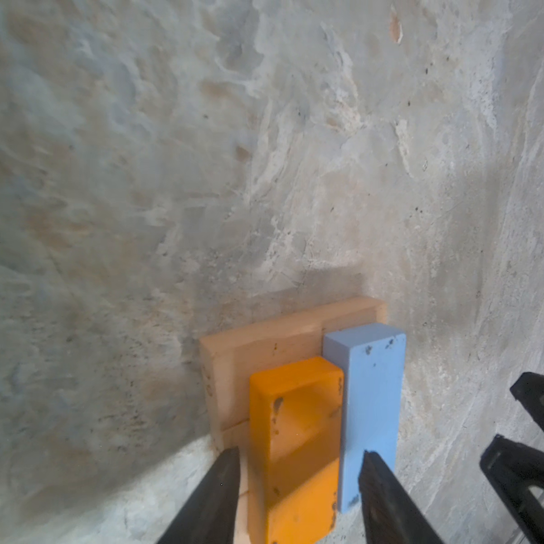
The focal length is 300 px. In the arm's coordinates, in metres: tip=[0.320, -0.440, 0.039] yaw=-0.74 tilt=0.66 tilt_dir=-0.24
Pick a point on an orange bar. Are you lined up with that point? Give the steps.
Orange bar: at (294, 397)
Where the gripper would land, going straight down: (295, 464)
Offset right in the picture ≈ 0.000 m
Offset up in the picture ≈ 0.021 m
Picture right, in the arm's axes = (cos(yaw), sin(yaw)) = (cos(-0.74), sin(-0.74)) = (0.738, -0.674)
Picture up, in the arm's axes = (-sin(yaw), cos(yaw)) = (0.674, 0.738)
Move = offset right * picture right + offset up * picture up = 0.000 * (0.738, -0.674) + 0.021 * (0.674, 0.738) = (0.014, 0.015) m
Goal = tip + move = (0.320, -0.440) + (0.014, 0.015) = (0.334, -0.425) m
Distance to move = sqrt(0.014^2 + 0.015^2) = 0.021 m
Lined up (within 0.02 m)? 0.021 >= 0.02, so no
